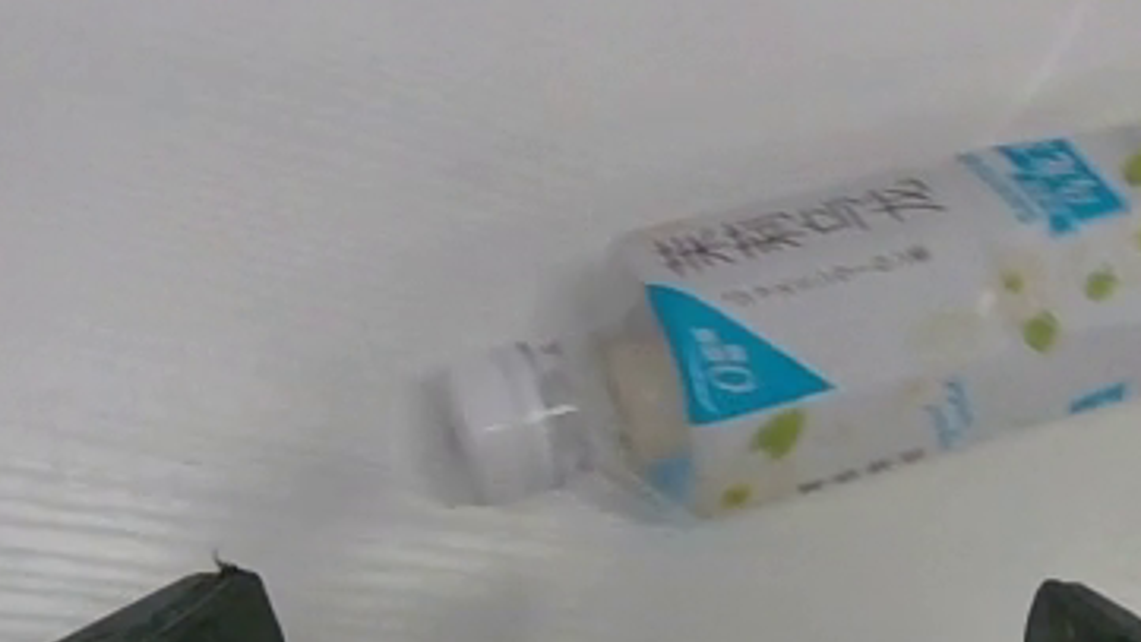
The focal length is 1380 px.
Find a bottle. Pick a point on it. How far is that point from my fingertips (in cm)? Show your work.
Where the fingertips would meet: pixel (644, 601), depth ≈ 14.9 cm
Bottle: pixel (851, 324), depth ≈ 26.6 cm
Ahead = object depth - fingertip depth = 26.6 - 14.9 = 11.7 cm
Right of the fingertips ≈ 3.6 cm
Down from the fingertips ≈ -4.1 cm
Distance = sqrt(ahead^2 + right^2 + down^2) = sqrt(11.7^2 + 3.6^2 + (-4.1)^2) = 12.9 cm
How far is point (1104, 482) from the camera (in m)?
0.349
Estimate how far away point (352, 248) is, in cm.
30.2
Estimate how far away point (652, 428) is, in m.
0.263
